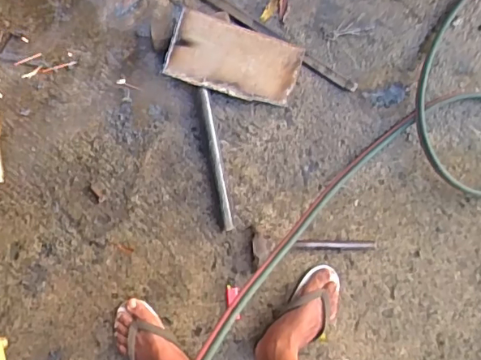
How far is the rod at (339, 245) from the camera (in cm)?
106.9
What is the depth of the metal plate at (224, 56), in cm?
98.7
